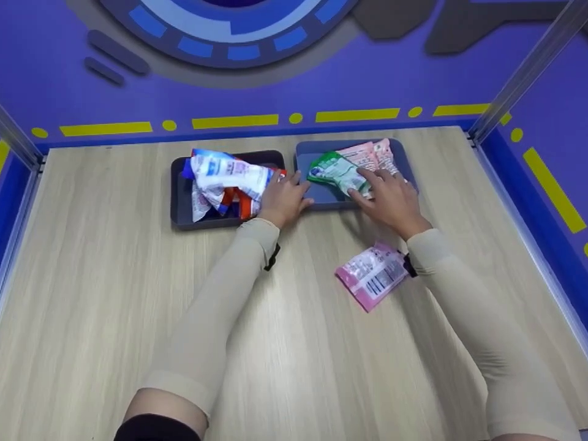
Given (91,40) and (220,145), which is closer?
(91,40)

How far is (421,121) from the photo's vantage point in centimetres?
91.5

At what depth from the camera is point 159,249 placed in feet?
2.22

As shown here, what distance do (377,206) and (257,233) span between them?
9.42 inches

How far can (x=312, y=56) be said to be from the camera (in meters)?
0.70

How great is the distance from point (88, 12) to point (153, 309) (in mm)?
561

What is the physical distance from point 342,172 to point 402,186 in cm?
17.3

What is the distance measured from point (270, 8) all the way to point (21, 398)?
82.9 cm

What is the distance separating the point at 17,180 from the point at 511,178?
1254mm

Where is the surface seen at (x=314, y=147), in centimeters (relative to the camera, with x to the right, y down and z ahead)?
(5.0, -18.7, 83.9)

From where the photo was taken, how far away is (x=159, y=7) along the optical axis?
0.55m

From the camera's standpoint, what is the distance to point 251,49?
2.141 ft

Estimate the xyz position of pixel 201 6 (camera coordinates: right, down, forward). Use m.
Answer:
(-0.168, -0.388, 0.566)

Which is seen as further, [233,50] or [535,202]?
[535,202]

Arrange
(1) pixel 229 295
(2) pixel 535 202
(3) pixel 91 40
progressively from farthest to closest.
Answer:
(2) pixel 535 202, (3) pixel 91 40, (1) pixel 229 295

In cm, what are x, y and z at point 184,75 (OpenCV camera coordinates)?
(-23.7, -31.5, 67.5)

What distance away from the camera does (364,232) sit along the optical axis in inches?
29.65

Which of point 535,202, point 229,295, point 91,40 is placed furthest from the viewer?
point 535,202

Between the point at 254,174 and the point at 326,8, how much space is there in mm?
343

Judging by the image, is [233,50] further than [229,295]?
Yes

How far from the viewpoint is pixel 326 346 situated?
625 mm

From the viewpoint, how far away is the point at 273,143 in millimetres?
858

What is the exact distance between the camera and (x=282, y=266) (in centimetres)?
69.0
